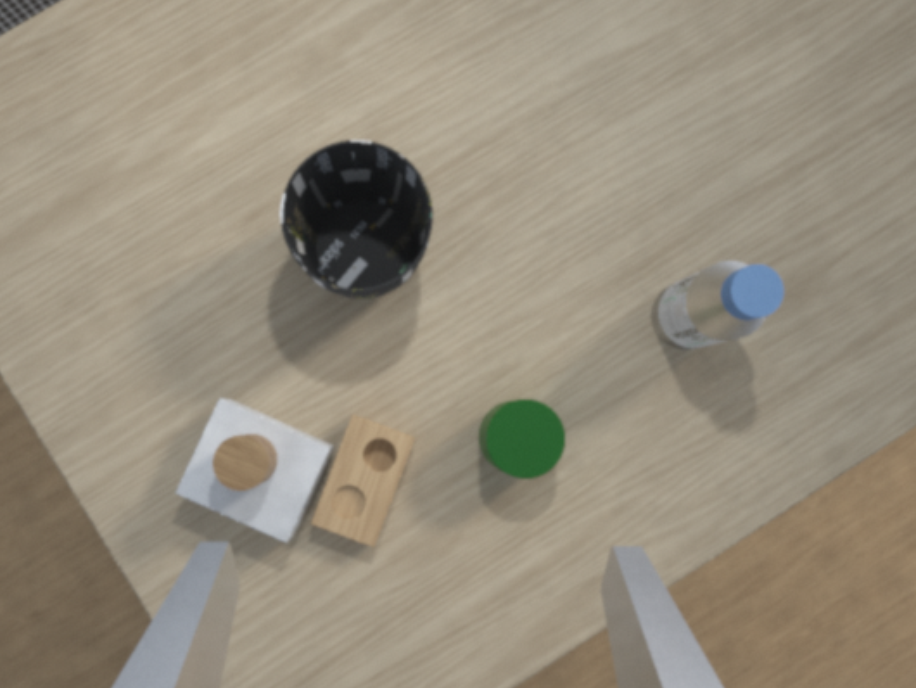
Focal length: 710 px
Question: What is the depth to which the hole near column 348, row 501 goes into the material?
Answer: Around 0.005 meters.

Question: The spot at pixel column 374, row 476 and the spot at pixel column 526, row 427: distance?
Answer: Around 0.105 meters.

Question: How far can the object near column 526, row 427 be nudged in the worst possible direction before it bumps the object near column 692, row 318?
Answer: Around 0.098 meters.

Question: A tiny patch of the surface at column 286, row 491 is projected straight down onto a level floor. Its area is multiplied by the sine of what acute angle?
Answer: Around 90 deg.

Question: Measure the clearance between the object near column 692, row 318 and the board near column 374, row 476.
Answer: Around 0.184 meters.

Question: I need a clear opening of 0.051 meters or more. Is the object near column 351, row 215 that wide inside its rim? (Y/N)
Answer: Y.

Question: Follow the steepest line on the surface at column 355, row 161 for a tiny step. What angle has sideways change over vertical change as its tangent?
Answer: Around 4 deg.

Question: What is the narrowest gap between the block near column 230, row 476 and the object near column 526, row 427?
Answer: Around 0.100 meters.

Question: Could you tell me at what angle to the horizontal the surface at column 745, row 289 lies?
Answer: Around 0 deg.

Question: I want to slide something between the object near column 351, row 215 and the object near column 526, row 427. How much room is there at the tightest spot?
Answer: Around 0.100 meters.

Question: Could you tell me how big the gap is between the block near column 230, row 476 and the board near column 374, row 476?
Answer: Around 0.005 meters.

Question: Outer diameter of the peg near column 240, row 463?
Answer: Around 0.033 meters.

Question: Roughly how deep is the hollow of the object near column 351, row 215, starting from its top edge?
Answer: Around 0.079 meters.

